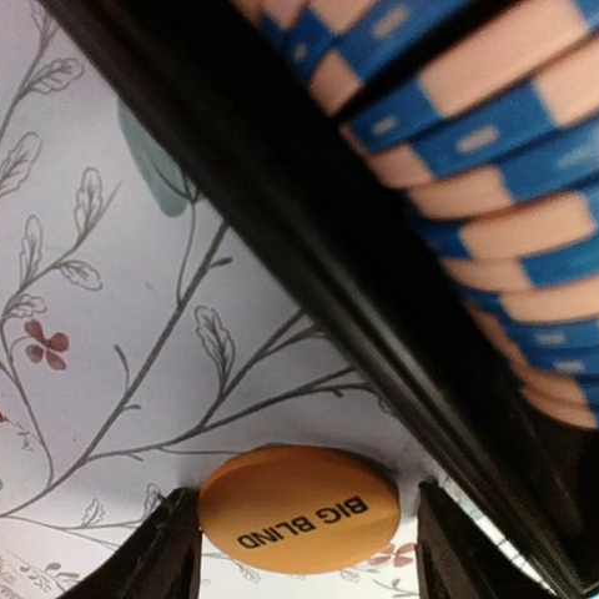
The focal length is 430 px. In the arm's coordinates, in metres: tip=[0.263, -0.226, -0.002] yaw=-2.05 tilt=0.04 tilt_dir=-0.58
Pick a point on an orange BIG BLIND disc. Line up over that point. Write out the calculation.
Orange BIG BLIND disc: at (290, 511)
Spot straight below the gripper: (308, 509)
Offset right in the image ≈ -0.004 m
Offset up in the image ≈ 0.005 m
Image right, in the arm's axes = (cos(yaw), sin(yaw)) = (cos(-2.05), sin(-2.05)) = (-0.461, -0.887)
Image up, in the arm's axes = (-sin(yaw), cos(yaw)) = (0.887, -0.461)
Move = offset right × image right + offset up × image up = -0.004 × (-0.461, -0.887) + 0.005 × (0.887, -0.461) = (0.006, 0.001) m
New position = tip + move = (0.263, -0.226) + (0.006, 0.001) = (0.269, -0.225) m
Length of the move = √(0.006² + 0.001²) = 0.006 m
Lined up before moving (within 0.02 m)? 0.006 < 0.02, so yes
